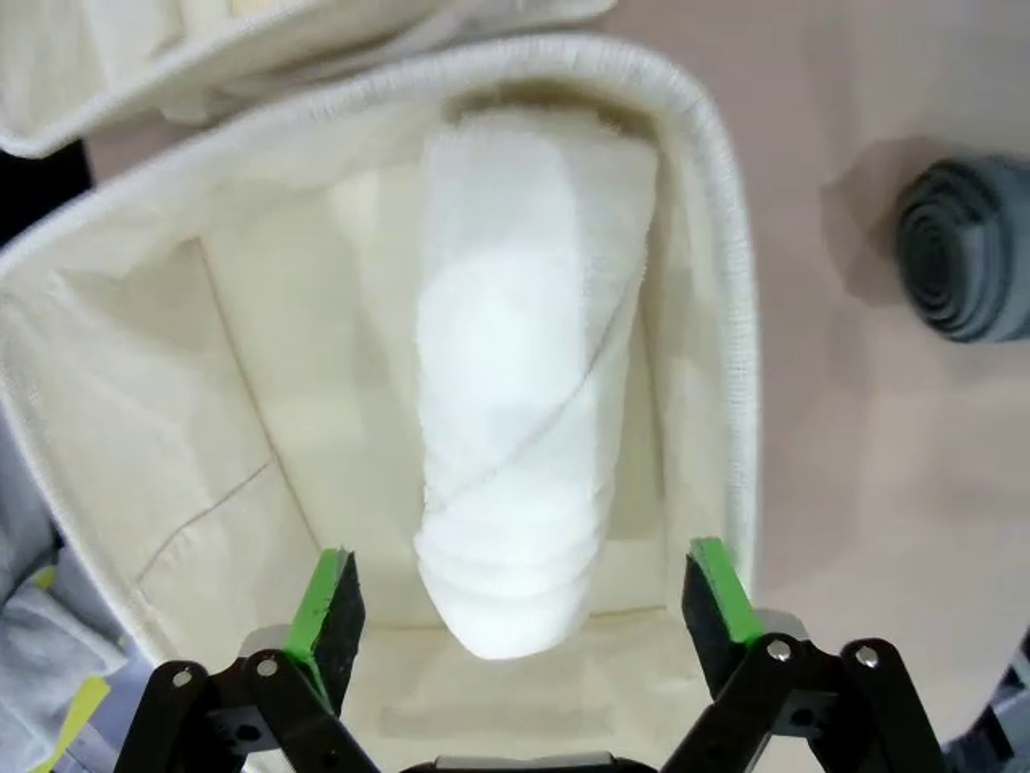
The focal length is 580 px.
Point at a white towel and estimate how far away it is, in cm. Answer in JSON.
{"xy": [523, 403], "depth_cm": 18.8}
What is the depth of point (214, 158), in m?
0.12
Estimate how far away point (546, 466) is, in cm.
19.7
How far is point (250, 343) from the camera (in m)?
0.27
